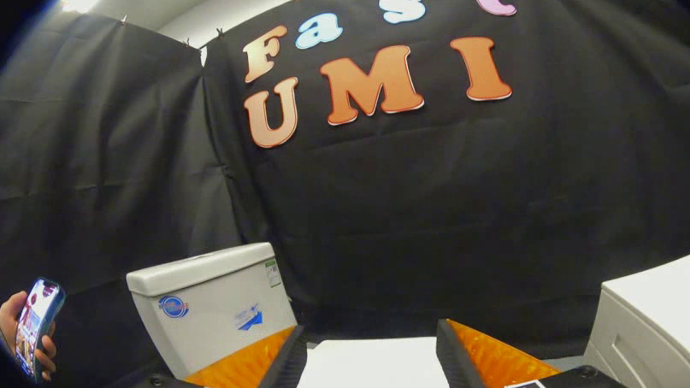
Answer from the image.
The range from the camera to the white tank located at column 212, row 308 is 18.5 inches.
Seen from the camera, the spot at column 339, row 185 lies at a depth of 48.0 inches.
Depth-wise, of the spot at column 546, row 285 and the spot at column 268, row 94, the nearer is the spot at column 546, row 285.
